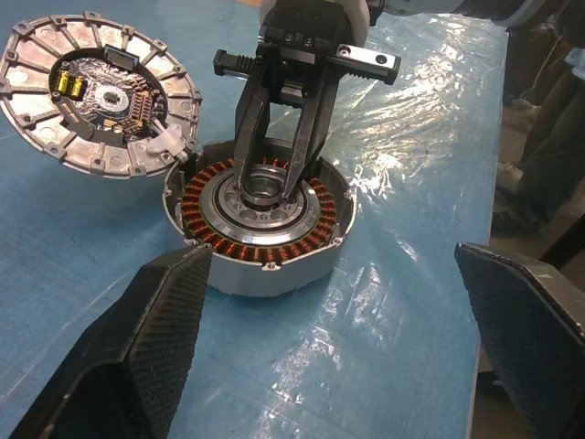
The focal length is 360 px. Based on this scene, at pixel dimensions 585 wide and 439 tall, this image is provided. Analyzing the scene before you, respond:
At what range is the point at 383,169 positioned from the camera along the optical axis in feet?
0.911

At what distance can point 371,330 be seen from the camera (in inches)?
6.98

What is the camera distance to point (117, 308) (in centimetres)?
6.6

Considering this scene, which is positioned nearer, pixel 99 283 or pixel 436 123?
pixel 99 283

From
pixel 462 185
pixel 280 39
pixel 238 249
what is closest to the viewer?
pixel 238 249

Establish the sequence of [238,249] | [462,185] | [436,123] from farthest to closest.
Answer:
[436,123] → [462,185] → [238,249]

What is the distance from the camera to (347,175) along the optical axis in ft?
0.871

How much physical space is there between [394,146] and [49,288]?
0.262 meters

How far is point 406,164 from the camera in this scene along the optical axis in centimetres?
29.0

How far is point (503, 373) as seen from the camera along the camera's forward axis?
79mm

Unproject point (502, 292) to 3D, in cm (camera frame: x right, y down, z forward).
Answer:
(4.7, 1.6, 8.0)

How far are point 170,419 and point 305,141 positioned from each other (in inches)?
5.56

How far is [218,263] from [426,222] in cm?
15.2

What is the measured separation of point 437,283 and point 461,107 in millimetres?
263

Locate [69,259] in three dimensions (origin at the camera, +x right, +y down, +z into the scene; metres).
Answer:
(-0.116, 0.020, 0.182)

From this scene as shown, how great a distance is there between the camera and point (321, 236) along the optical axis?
0.172m

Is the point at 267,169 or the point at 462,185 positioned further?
the point at 462,185

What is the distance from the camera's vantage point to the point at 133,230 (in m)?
0.200

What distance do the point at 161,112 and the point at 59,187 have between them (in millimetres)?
82

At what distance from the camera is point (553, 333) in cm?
6.5

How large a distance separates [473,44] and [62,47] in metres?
0.590

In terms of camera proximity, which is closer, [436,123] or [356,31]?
[356,31]

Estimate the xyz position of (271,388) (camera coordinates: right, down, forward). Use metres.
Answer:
(-0.010, 0.071, 0.151)
